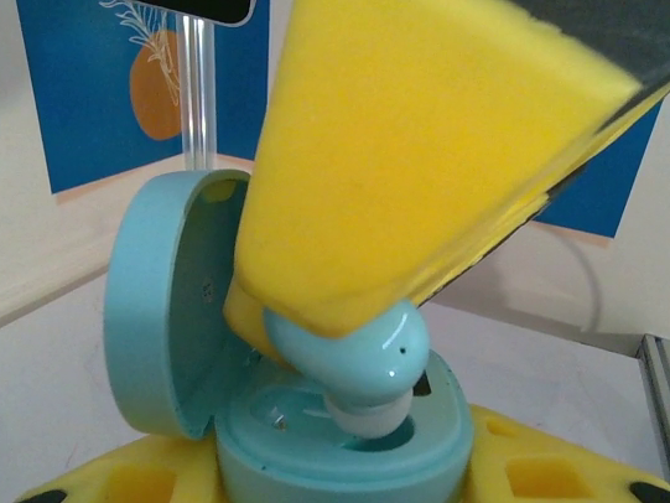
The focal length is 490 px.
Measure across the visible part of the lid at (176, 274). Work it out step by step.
True span: about 3.6 cm
Endpoints: (174, 173), (181, 435)
Span in the image = sqrt((181 - 174)^2 + (435 - 173)^2) = 262 px
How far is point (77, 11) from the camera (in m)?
0.586
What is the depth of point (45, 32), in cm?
55.5
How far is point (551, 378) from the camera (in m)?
0.562
